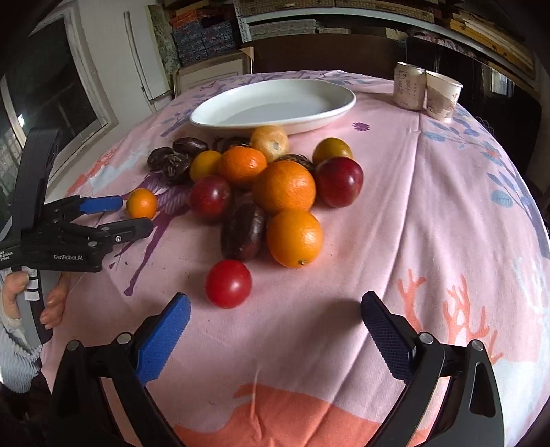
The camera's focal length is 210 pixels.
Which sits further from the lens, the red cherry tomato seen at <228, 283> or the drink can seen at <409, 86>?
The drink can.
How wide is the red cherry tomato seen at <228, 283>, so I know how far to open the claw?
Approx. 3 centimeters.
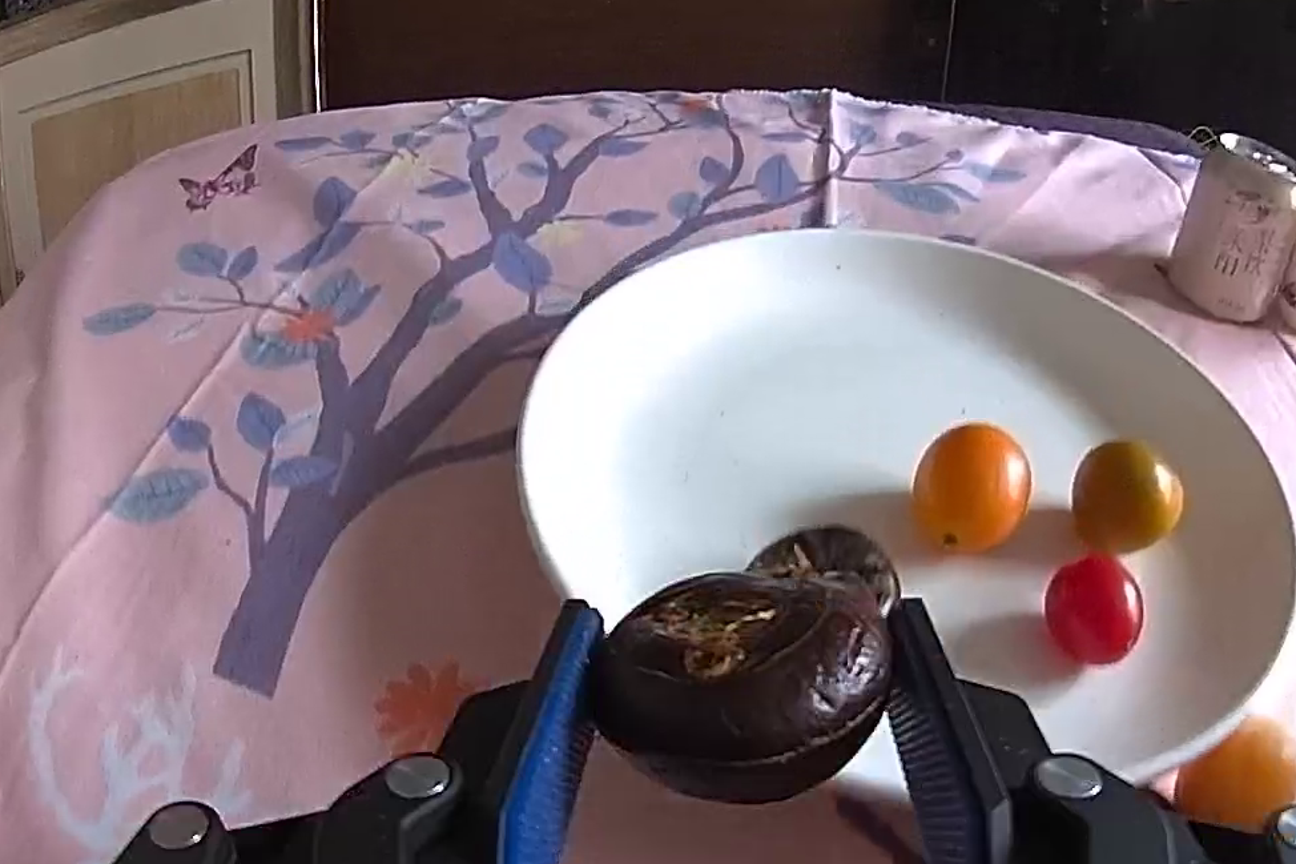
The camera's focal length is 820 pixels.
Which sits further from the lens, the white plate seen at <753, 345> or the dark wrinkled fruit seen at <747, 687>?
The white plate.
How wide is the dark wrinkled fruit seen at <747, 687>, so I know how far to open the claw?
Approx. 4 centimeters.
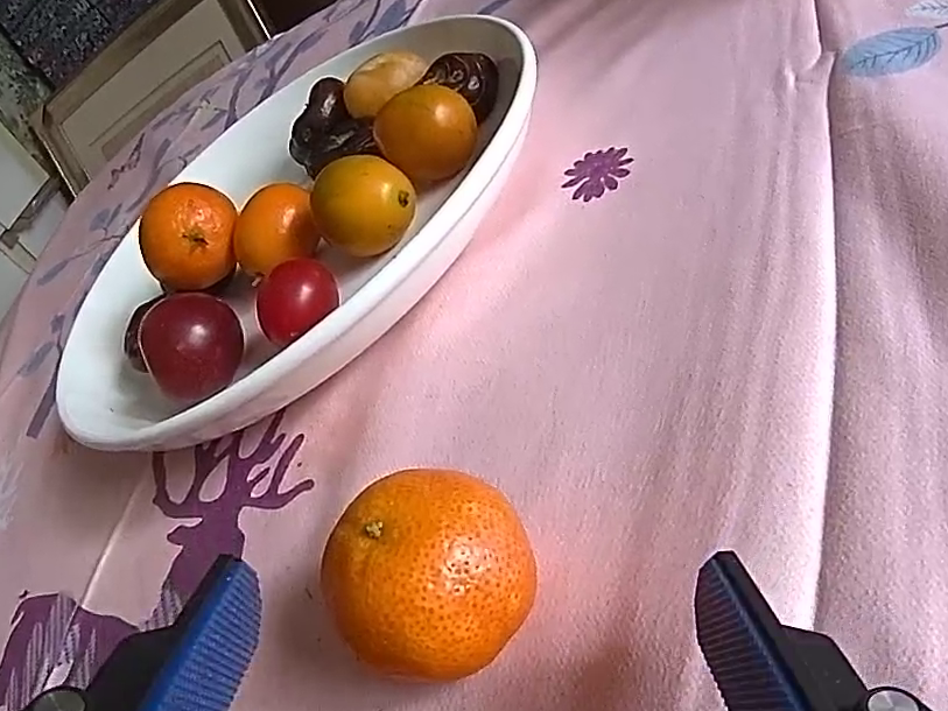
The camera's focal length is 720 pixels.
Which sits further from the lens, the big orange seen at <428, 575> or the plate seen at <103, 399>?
The plate.
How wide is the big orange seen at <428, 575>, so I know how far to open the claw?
Approx. 4 centimeters.
